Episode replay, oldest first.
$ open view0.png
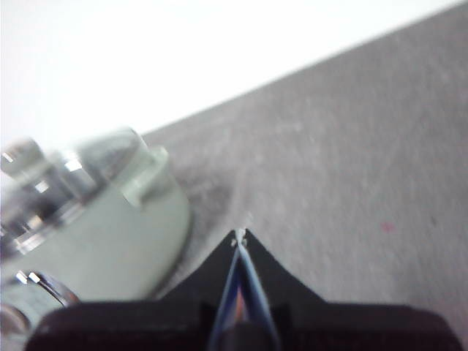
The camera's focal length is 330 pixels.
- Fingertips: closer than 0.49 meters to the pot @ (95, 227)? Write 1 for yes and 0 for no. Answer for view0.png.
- 1
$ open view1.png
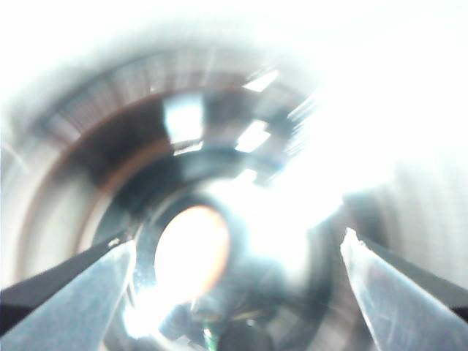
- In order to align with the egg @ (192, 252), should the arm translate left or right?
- Left
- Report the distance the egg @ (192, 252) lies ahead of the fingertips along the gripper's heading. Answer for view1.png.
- 0.106 meters
